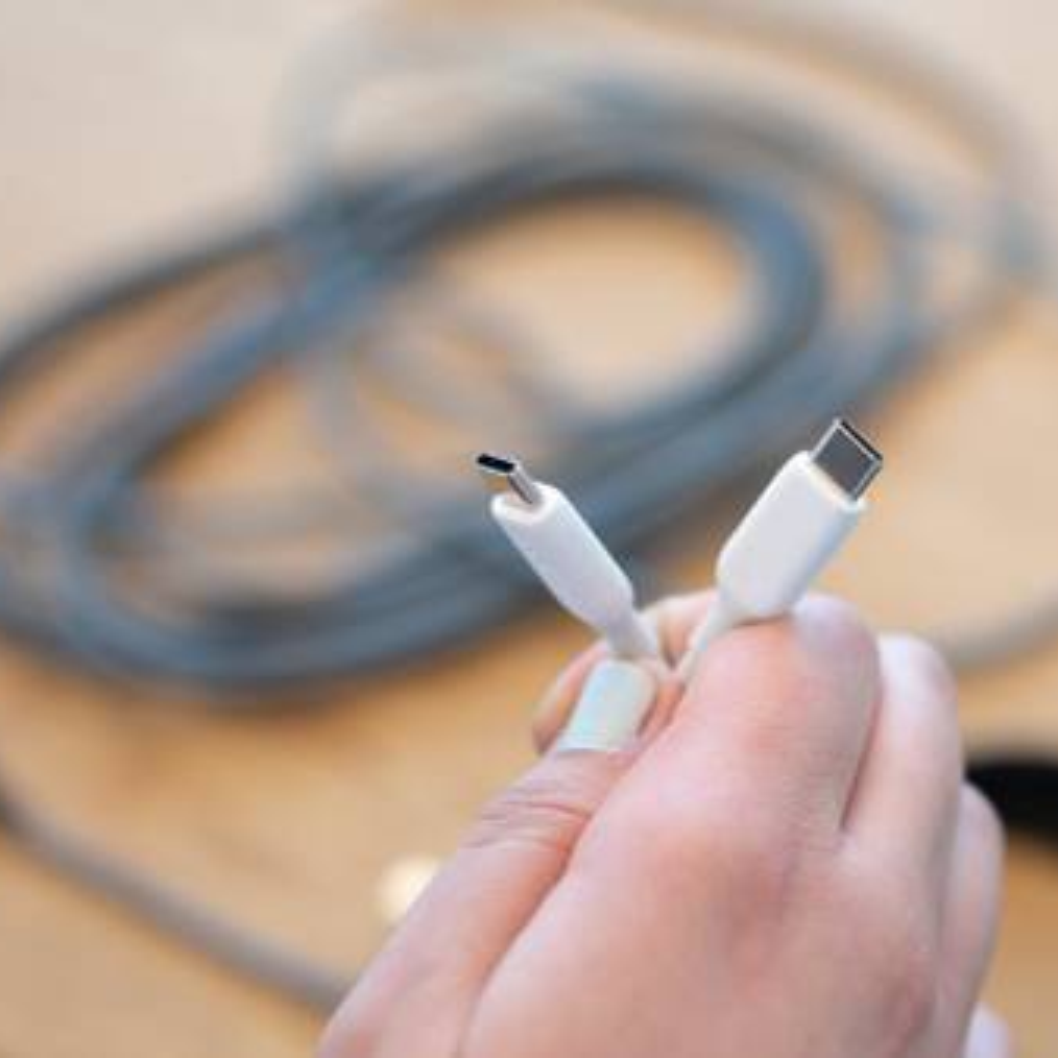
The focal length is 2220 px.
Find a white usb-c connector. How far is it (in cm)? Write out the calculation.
Location: (790, 533)
Edges: (680, 674), (862, 436)
Span in the image = sqrt((862 - 680)**2 + (674 - 436)**2) = 300 px
Real span ~ 3.6 cm
Depth = focal length * real span / span in the image = 2220 * 3.6 / 300 = 26.6 cm
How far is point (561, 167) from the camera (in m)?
0.543
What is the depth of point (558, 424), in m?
0.489
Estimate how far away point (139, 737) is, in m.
0.431
